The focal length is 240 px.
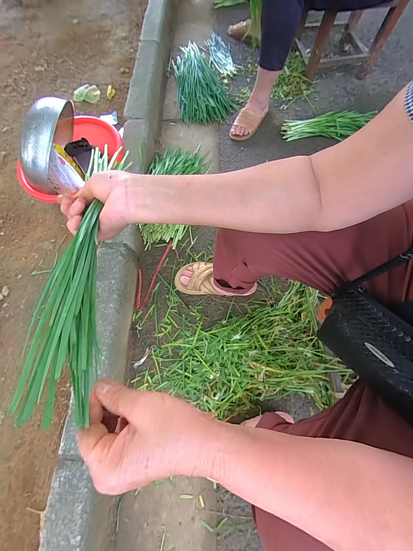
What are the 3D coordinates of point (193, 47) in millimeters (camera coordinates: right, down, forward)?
(-59, -1110, 1118)

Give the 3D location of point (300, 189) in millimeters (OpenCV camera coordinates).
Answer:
(105, -98, 266)

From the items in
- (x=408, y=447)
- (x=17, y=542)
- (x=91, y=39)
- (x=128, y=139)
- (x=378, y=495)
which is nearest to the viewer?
(x=378, y=495)

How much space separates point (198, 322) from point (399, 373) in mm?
536

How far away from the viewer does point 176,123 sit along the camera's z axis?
3.456ft

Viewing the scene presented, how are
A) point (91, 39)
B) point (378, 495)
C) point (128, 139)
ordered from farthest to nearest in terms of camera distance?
point (91, 39)
point (128, 139)
point (378, 495)

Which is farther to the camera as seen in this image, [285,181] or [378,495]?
[285,181]

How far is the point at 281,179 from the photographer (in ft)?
0.873

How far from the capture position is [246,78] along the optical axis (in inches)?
42.77

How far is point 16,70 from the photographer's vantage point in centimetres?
127.9

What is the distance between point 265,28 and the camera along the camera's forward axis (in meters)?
0.701

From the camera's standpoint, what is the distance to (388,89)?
96.8 centimetres

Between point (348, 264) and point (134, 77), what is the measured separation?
111.3 cm

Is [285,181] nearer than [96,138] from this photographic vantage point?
Yes

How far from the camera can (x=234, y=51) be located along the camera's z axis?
1.195m

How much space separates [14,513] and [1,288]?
60.6cm

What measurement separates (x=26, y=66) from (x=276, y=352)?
1.880 metres

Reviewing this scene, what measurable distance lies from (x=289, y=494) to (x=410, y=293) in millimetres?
281

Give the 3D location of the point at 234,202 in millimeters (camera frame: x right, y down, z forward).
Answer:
(32, -83, 270)

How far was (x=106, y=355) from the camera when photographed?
0.628 metres

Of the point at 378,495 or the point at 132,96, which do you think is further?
the point at 132,96

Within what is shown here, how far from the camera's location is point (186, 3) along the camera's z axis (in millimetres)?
1414

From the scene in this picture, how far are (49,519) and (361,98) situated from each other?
64.02 inches
